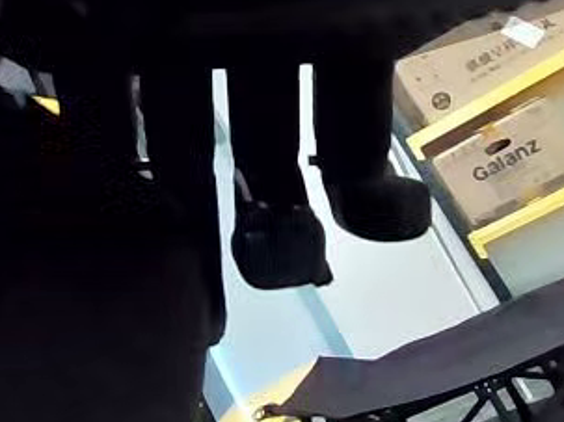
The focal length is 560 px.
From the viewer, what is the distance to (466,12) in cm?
6.6

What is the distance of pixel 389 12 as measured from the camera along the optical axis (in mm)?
61

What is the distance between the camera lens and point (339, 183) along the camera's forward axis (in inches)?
4.79

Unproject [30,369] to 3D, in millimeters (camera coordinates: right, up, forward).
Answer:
(-25, -16, 53)

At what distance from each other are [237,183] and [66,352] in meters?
0.064

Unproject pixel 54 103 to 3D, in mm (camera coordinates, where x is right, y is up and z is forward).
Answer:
(-36, 17, 85)

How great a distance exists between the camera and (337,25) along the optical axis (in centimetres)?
6.2

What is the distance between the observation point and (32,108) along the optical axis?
0.210 ft

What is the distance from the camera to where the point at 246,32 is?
60 mm

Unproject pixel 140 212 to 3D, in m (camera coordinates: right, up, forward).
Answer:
(-0.017, 0.000, 0.066)

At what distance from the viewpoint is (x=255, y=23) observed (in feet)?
0.191

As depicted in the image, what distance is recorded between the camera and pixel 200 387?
0.065 meters

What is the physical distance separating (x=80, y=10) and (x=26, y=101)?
0.015 meters

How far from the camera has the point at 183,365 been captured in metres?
0.062

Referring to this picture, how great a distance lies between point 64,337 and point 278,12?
40 mm

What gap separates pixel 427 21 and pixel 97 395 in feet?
0.175
